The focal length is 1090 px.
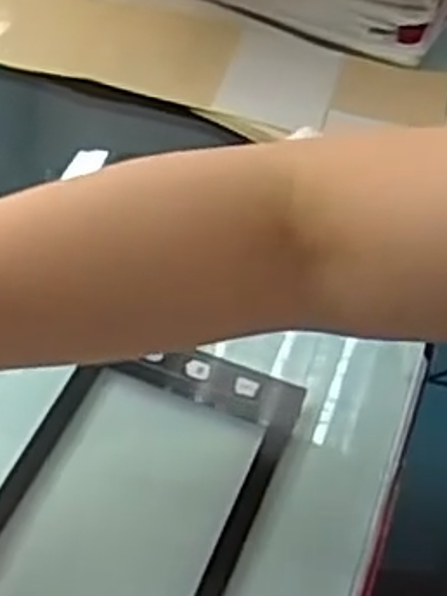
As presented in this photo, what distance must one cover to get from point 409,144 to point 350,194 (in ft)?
0.090

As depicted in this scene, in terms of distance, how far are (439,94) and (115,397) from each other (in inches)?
13.34

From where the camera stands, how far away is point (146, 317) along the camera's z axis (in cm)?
39.6

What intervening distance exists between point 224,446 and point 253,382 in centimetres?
3.8

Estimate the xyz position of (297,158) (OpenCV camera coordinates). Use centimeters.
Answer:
(2.6, -5.0, 38.9)

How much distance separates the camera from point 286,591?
0.437 metres

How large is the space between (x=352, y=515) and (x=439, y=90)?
0.339 m

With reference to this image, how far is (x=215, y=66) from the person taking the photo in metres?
0.715

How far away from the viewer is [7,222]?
1.198 feet

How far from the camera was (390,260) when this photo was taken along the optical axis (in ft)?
1.287

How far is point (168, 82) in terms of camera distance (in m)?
0.718

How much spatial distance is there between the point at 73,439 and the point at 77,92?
0.259 m

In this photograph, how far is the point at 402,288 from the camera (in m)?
0.397

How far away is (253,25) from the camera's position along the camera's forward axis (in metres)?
0.722

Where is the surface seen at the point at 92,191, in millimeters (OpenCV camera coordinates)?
(-45, -37, 375)

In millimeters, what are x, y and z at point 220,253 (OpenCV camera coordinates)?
(-1, -16, 389)

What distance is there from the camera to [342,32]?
28.36 inches

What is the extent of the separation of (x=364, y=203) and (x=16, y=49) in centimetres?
39.6
